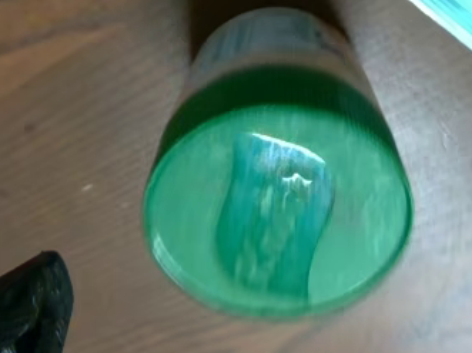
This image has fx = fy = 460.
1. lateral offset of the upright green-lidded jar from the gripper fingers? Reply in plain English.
About 0.4 centimetres to the left.
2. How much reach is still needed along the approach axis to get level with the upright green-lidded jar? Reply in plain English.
Roughly 1.8 centimetres ahead of the tips.
